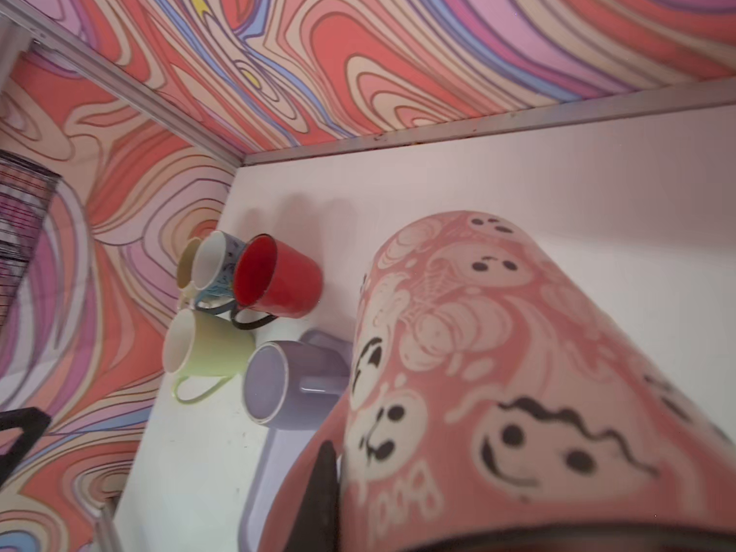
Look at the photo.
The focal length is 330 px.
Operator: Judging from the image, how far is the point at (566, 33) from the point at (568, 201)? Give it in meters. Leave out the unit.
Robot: 0.128
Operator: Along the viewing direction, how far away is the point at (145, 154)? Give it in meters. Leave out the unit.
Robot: 0.610
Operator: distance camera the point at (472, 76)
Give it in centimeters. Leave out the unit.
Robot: 34.4
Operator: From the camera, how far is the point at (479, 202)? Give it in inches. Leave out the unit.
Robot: 13.4
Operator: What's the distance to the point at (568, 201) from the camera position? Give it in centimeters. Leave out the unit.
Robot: 29.1
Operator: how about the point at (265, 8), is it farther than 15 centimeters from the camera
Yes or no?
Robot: yes
